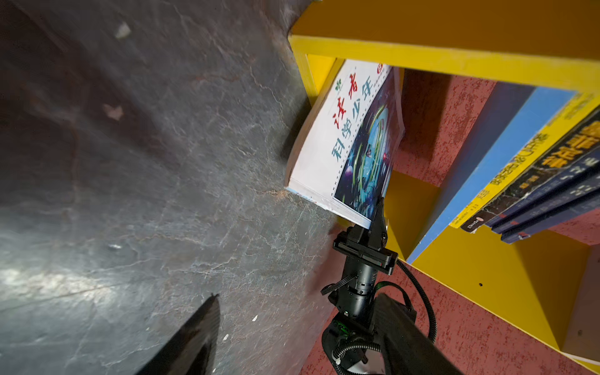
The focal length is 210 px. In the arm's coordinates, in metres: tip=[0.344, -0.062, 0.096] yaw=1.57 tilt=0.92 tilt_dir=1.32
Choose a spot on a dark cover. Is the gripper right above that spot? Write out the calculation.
Dark cover: pixel (522, 186)
Going straight down, the gripper lands at: (189, 216)
Gap right in the image ≈ 0.160 m
Gap up in the image ≈ 0.005 m
Image right, in the arm's axes = (cos(yaw), sin(yaw)) = (cos(1.57), sin(1.57)) = (0.001, 1.000)
Image up, in the arm's axes = (-sin(yaw), cos(yaw)) = (-1.000, 0.001)
Move = gap right × image right + gap up × image up = 0.160 × (0.001, 1.000) + 0.005 × (-1.000, 0.001) = (-0.005, 0.160) m
New position = tip + move = (0.344, -0.062) + (-0.005, 0.160) = (0.339, 0.098) m
Length of the move = √((-0.005)² + 0.160²) = 0.160 m
Lined up (within 0.02 m)? 0.160 ≥ 0.02, so no
